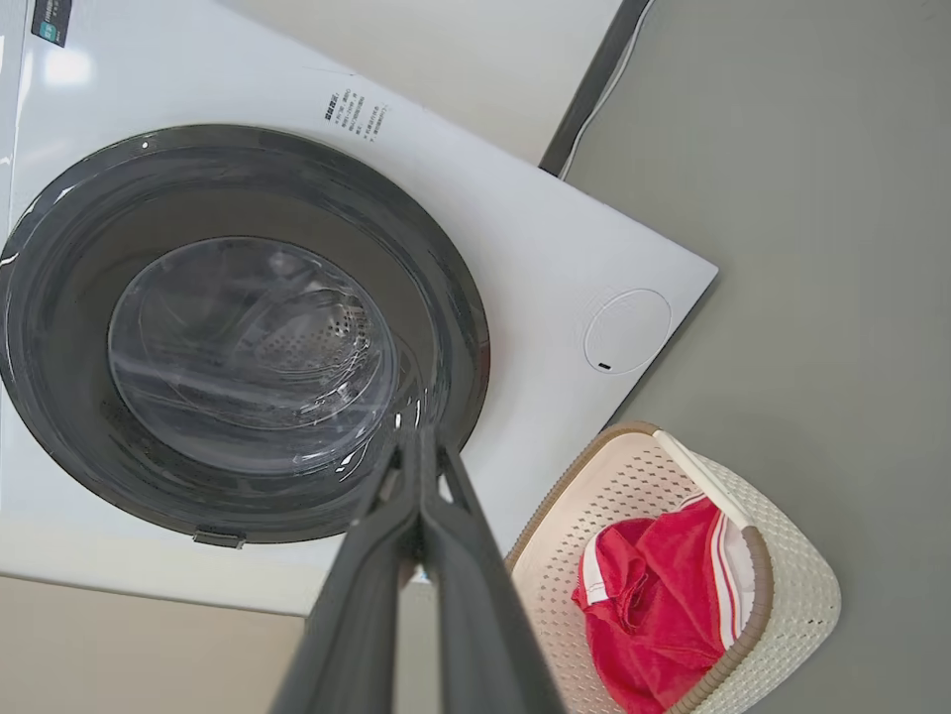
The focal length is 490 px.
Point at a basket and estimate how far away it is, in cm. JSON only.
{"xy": [636, 472], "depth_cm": 54.0}
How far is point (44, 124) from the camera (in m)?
0.405
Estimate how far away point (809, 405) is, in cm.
46.1
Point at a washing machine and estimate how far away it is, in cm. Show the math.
Position in the image: (222, 274)
Opposite edges: (225, 546), (307, 47)
Size in pixels = √((307 - 225)² + (546 - 47)²) = 506 px
True size ≈ 55.7 cm
Depth = focal length · true size / size in pixels = 490 · 55.7 / 506 = 53.9 cm
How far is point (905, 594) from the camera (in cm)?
35.1
